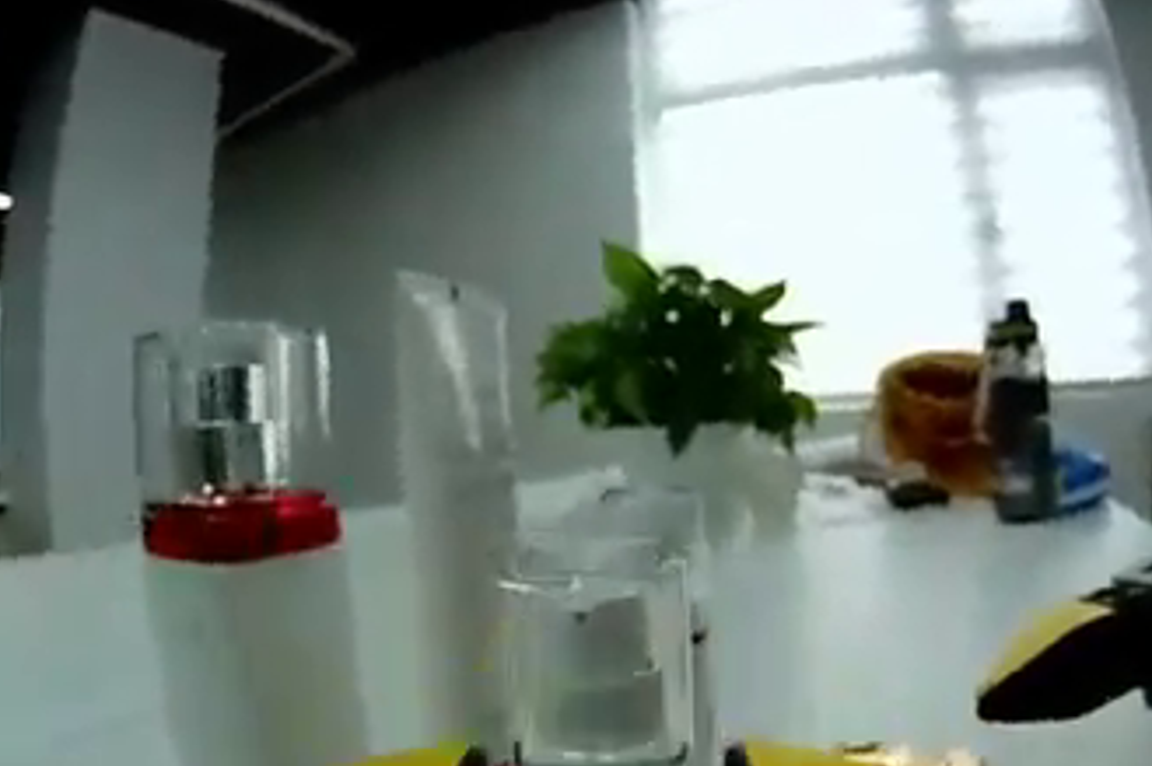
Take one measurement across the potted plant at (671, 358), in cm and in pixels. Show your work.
Actual size ≈ 29.9 cm
Opposite edges: (603, 315), (792, 435)
Size in pixels = √((792 − 603)² + (435 − 315)²) = 224 px
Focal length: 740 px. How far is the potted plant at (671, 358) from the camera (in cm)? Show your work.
Depth = focal length × actual size ÷ size in pixels = 740 × 29.9 ÷ 224 = 98.8 cm
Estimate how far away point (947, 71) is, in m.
2.062
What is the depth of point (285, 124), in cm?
344.2
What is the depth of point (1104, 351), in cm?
185.1
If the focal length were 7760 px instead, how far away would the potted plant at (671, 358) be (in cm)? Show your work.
Depth = focal length × actual size ÷ size in pixels = 7760 × 29.9 ÷ 224 = 1035.8 cm
